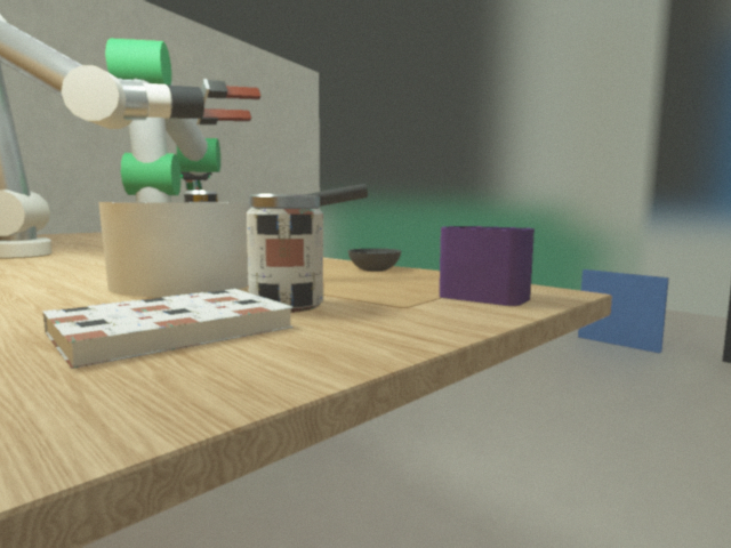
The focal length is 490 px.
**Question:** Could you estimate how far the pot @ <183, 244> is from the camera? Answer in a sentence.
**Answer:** The pot @ <183, 244> appears at a camera distance of 23.6 inches.

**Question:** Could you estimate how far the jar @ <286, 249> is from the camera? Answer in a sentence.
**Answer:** The jar @ <286, 249> appears at a camera distance of 20.1 inches.

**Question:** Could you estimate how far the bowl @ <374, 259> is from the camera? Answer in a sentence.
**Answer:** The bowl @ <374, 259> appears at a camera distance of 31.7 inches.

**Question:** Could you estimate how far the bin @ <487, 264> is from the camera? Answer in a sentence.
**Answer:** The bin @ <487, 264> appears at a camera distance of 22.3 inches.

